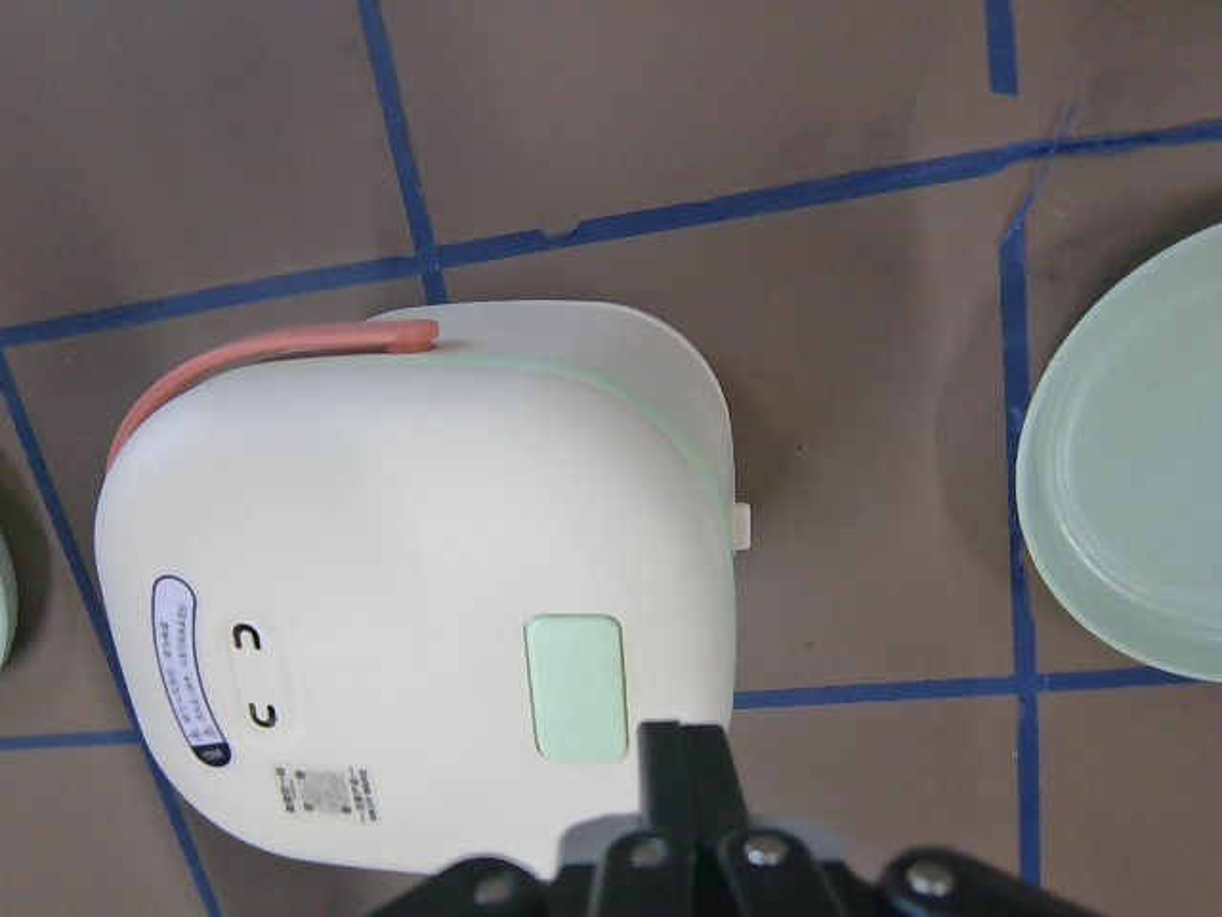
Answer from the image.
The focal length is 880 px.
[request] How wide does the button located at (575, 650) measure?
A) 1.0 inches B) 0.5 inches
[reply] A) 1.0 inches
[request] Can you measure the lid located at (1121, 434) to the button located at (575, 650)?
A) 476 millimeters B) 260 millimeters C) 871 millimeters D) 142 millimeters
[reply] B) 260 millimeters
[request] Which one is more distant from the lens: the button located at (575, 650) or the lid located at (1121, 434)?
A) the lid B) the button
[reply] A) the lid
